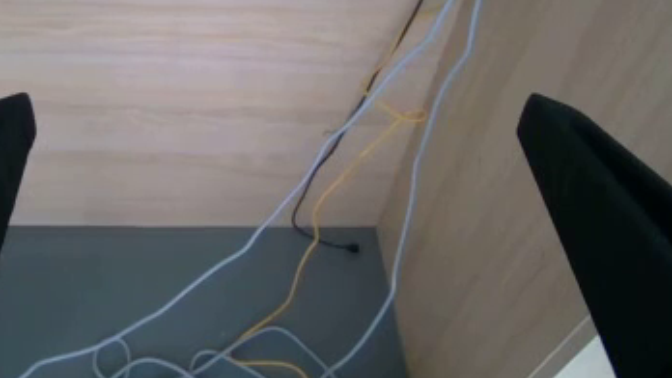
depth of the point at (186, 311) The point at (186, 311) appears at a camera distance of 1137 mm.
What's the depth of the point at (174, 242) in this frame? Along the camera's viewing axis, the point at (174, 242) is 1207 mm out.
What is the depth value of the point at (352, 126)? Looking through the camera, the point at (352, 126) is about 1098 mm away.
